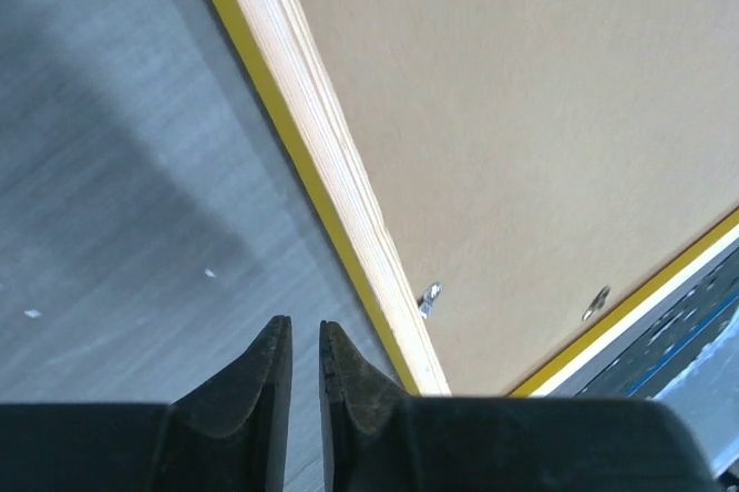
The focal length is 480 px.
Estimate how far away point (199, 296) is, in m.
0.17
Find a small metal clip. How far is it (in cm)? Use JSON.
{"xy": [433, 290], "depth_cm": 21.4}
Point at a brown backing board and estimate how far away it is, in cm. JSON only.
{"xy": [554, 130], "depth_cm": 20.4}
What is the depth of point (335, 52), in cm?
14.3
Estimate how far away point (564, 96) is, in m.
0.20
